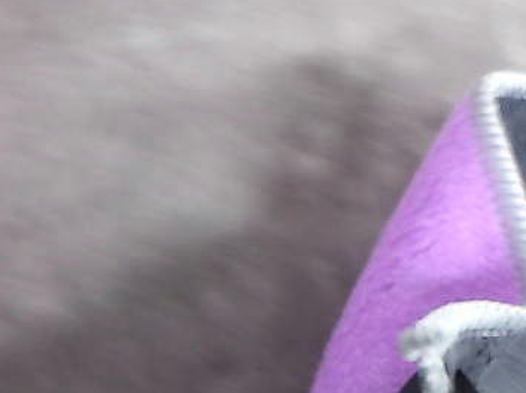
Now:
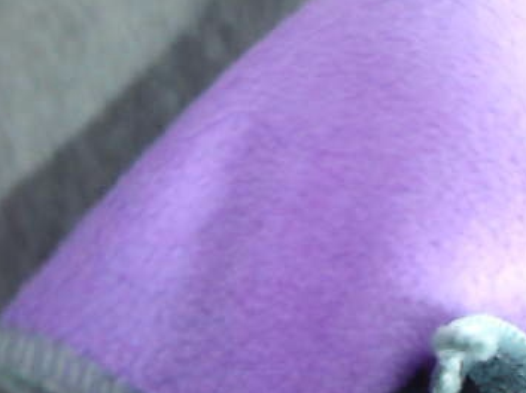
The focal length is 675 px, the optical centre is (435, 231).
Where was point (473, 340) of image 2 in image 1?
moved
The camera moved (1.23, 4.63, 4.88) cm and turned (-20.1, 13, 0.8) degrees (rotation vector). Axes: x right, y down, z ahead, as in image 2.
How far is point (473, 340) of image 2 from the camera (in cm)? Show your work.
Same point in image 1: it moved, so can't triangulate
Depth by eye: about 11.0 cm
